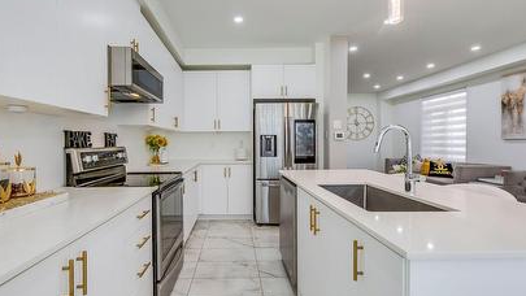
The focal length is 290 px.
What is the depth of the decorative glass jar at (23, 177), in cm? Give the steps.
Edges: (18, 151), (18, 197)
Actual size ≈ 21.6 cm
Size in the image = 197 - 151 = 46 px
Distance from the camera = focal length · actual size / size in the image = 290 · 21.6 / 46 = 136.2 cm
